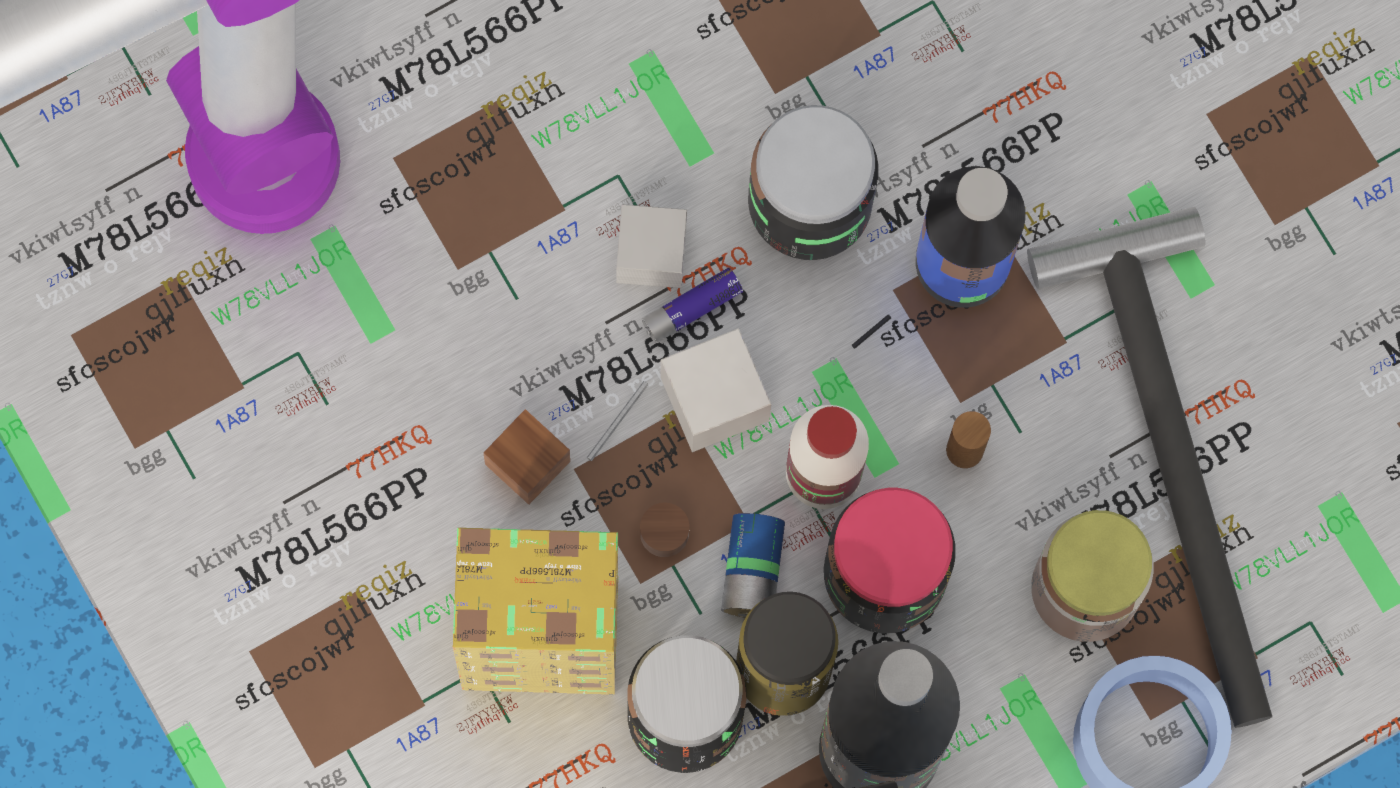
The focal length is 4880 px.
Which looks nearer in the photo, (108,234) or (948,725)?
(948,725)

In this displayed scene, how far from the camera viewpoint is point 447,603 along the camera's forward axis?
3064mm

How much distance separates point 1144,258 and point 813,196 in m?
0.229

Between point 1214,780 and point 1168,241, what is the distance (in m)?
0.342

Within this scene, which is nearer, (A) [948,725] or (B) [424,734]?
(A) [948,725]

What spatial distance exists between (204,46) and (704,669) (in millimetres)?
481

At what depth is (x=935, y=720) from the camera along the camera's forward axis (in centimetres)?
283.6

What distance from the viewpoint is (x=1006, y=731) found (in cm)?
305.2

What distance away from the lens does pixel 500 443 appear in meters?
3.047

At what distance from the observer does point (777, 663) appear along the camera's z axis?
9.604 feet

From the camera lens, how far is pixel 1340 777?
13.094ft

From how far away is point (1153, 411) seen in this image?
10.081 feet

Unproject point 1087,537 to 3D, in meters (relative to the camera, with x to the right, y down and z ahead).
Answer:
(0.236, 0.087, 2.975)

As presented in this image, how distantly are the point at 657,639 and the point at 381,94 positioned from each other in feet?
1.298

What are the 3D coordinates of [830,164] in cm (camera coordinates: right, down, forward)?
(8.1, -14.2, 302.2)

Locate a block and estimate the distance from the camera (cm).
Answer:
(715, 390), 304.1 cm

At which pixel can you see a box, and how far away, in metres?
[536, 610], 2.890 metres

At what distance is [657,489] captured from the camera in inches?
121.31
